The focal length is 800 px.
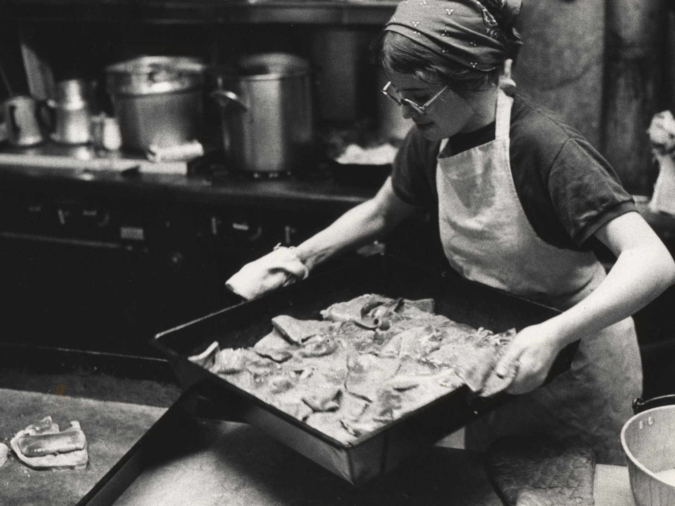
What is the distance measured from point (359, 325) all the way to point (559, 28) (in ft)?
7.71

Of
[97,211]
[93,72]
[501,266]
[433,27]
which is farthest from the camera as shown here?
[93,72]

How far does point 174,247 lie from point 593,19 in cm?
223

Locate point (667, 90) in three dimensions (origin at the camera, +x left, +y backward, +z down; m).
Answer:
(-1.67, -4.00, -0.82)

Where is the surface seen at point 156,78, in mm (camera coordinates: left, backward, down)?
(851, -3827, -826)

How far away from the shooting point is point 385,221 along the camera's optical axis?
96.1 inches

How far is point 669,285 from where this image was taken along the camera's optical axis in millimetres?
1669

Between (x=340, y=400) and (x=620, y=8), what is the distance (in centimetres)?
279

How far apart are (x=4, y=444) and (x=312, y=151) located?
85.6 inches

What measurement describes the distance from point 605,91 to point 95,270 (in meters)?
2.60

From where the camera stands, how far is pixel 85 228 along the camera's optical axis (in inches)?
149

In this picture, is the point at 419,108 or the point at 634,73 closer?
the point at 419,108

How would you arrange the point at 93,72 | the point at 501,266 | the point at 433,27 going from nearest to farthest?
the point at 433,27 → the point at 501,266 → the point at 93,72

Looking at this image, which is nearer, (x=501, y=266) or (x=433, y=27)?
(x=433, y=27)

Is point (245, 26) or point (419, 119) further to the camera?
point (245, 26)

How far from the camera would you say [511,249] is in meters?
2.10

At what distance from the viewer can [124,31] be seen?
4563mm

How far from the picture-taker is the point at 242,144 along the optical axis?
3.65m

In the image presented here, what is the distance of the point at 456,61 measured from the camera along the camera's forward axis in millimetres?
1841

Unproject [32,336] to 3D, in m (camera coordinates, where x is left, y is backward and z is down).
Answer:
(1.51, -4.05, 0.42)

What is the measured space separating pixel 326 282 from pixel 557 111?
2173mm

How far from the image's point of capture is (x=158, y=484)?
181 centimetres

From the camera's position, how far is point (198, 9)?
374cm
